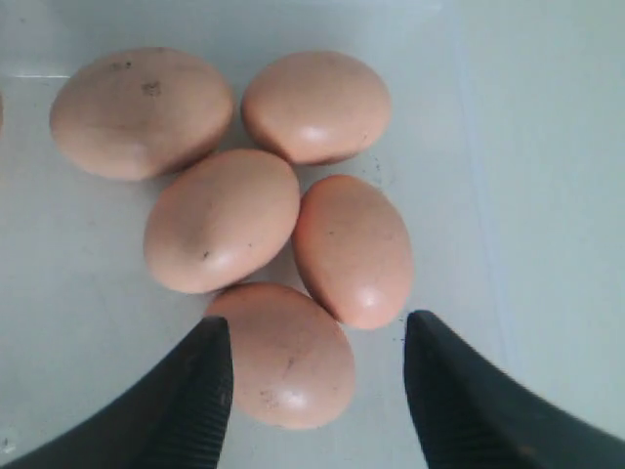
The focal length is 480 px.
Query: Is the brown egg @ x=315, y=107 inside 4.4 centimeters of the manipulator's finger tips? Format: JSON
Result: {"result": false}
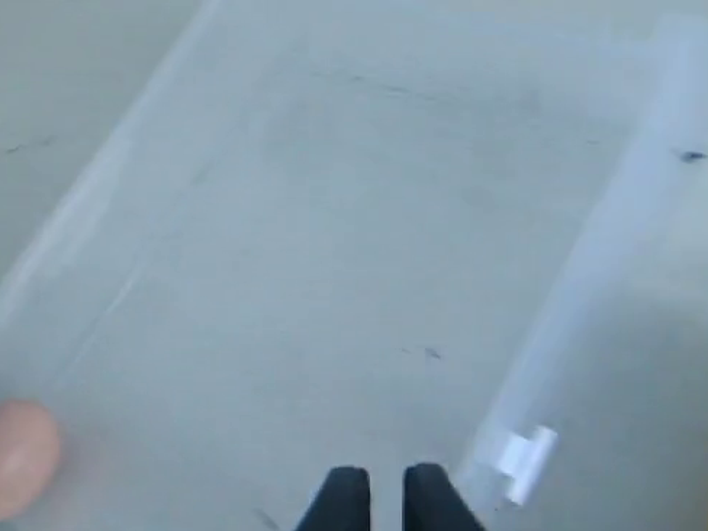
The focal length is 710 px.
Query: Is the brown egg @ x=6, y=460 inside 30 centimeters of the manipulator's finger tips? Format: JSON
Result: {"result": true}
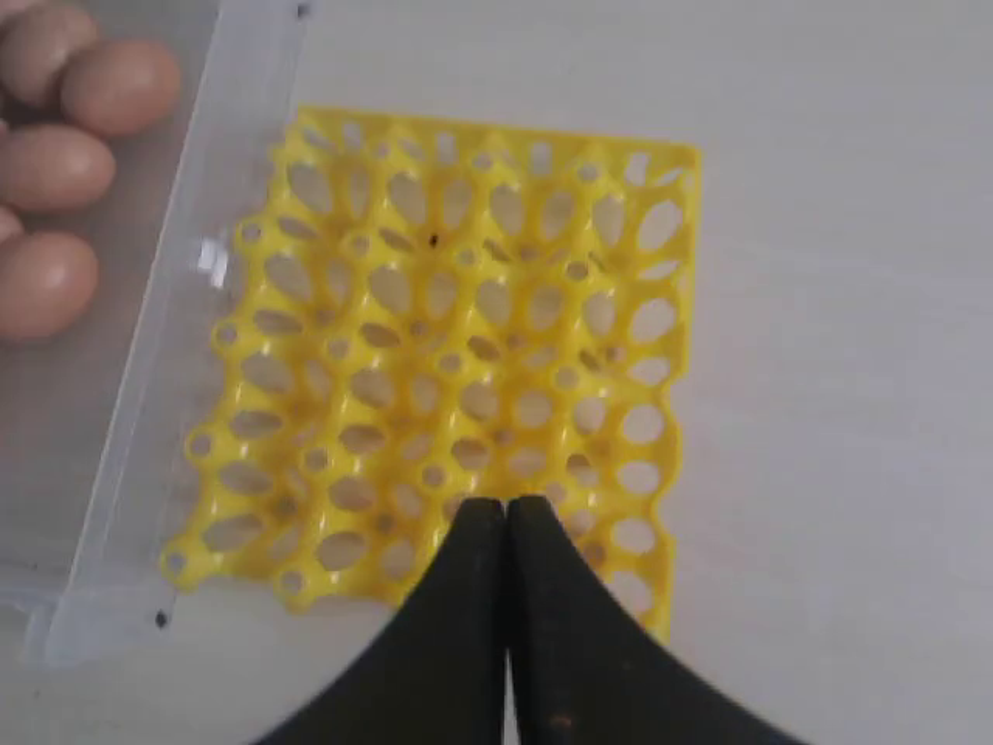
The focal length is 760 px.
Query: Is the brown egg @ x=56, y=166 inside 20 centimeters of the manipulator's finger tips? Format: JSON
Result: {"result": false}
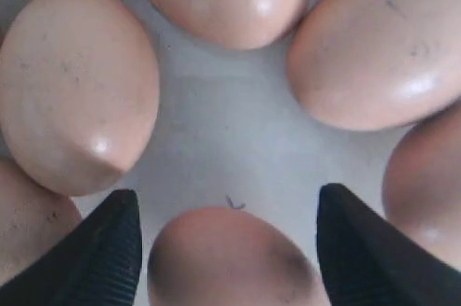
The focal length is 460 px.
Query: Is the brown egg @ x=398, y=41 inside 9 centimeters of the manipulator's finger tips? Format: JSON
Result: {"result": true}
